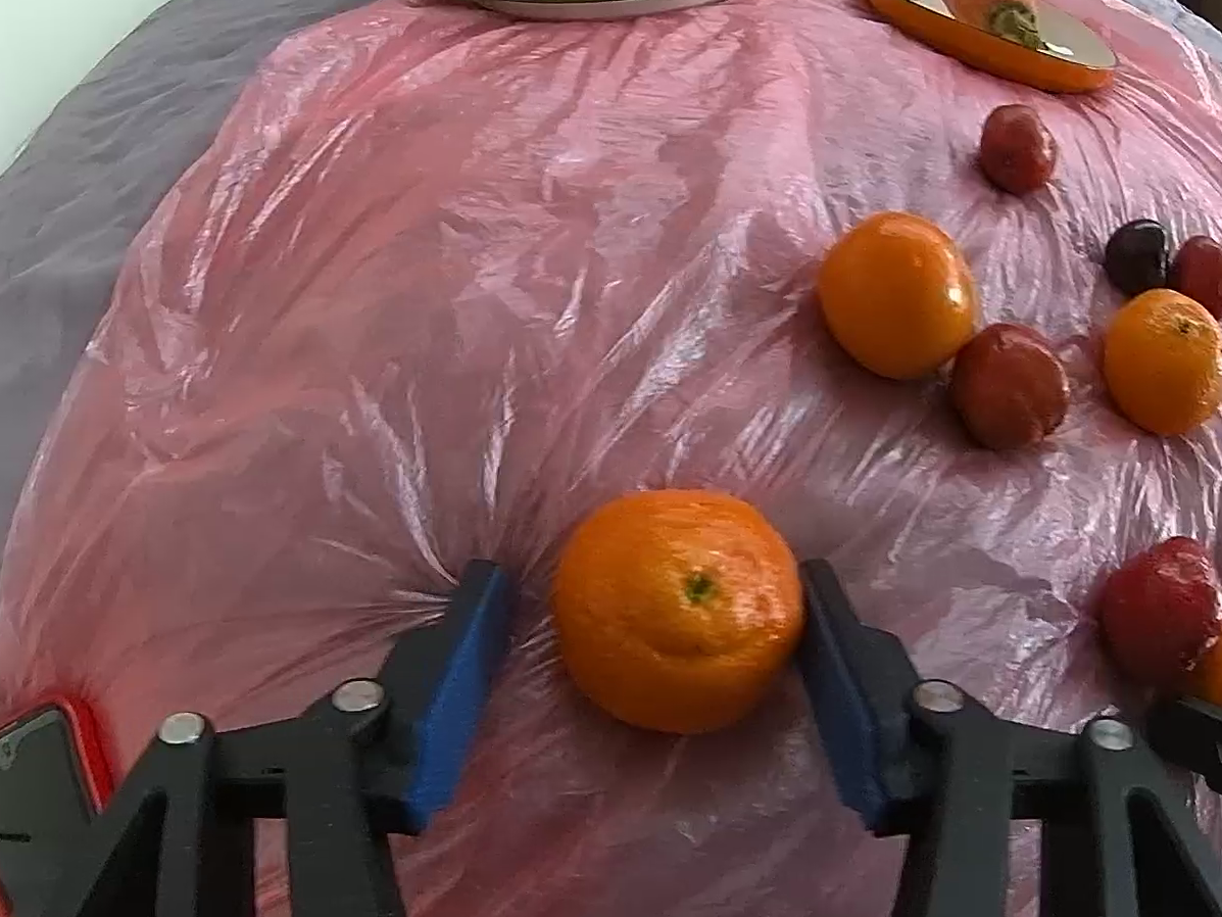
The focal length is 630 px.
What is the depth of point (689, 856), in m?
0.087
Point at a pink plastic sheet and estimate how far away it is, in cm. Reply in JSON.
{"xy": [437, 294], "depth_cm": 14.2}
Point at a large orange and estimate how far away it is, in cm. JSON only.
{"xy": [679, 623], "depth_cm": 8.8}
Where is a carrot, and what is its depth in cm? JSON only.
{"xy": [988, 18], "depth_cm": 24.9}
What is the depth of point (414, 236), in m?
0.152
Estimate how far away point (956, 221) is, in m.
0.176
